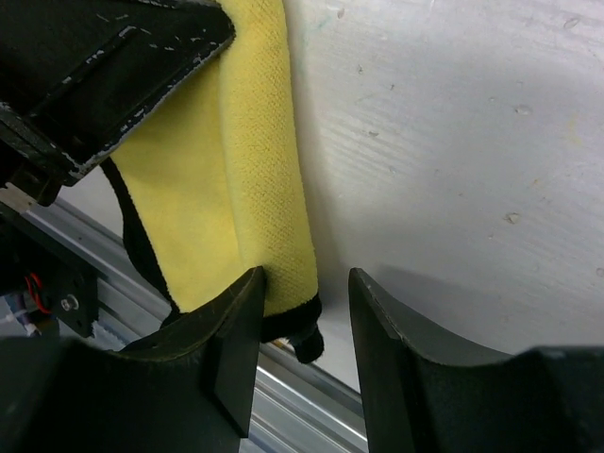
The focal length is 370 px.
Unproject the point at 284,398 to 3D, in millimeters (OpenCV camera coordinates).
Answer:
(-15, 98, 217)

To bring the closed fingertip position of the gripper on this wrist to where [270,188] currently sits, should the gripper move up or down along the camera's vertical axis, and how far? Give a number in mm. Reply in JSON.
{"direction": "up", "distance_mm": 36}

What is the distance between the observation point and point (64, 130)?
5.05 inches

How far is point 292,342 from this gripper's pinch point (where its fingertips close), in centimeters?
4.2

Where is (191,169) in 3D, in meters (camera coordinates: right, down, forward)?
(-0.056, -0.030, 0.175)

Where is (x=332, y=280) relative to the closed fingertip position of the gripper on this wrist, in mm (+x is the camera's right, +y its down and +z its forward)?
(12, 5, 26)

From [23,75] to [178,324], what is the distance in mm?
101

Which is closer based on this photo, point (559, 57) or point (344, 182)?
point (559, 57)

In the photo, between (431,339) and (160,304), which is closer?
(431,339)

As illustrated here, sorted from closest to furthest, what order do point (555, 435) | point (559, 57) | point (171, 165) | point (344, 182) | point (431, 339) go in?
point (555, 435)
point (431, 339)
point (559, 57)
point (344, 182)
point (171, 165)

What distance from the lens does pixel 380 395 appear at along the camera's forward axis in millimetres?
88

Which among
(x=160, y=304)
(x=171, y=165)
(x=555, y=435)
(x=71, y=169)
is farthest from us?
(x=160, y=304)

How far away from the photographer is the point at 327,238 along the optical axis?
0.554 ft

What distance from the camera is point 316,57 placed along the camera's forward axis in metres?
0.143

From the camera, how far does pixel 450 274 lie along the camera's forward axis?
5.75 inches

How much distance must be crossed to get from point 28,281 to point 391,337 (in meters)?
0.337

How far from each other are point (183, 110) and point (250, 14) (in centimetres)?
5.1

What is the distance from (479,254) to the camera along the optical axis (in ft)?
0.453

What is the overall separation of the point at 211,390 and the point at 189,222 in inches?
5.01

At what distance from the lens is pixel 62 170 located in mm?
127

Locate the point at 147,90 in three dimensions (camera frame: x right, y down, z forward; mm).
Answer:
(-59, -52, 134)

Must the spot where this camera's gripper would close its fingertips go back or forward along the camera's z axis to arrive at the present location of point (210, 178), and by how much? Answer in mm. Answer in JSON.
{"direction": "forward", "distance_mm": 24}

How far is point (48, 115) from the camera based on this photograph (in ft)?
0.409

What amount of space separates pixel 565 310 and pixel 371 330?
0.261ft

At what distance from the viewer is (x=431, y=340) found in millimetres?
79

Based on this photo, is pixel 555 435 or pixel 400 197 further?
pixel 400 197
